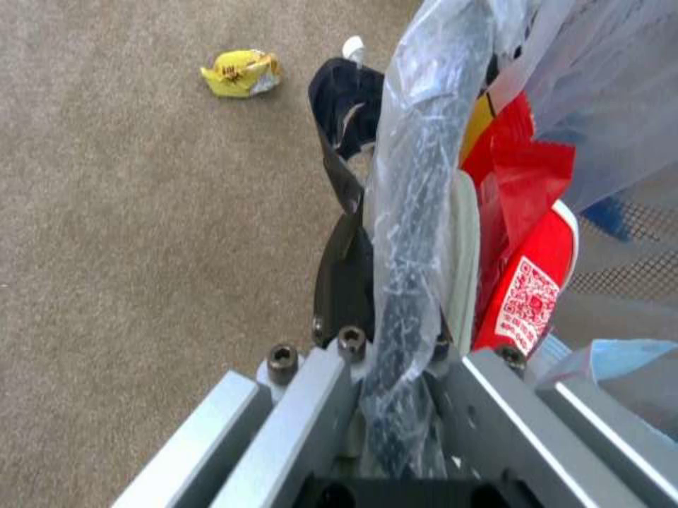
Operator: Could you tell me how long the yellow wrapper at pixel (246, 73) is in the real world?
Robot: 4 in
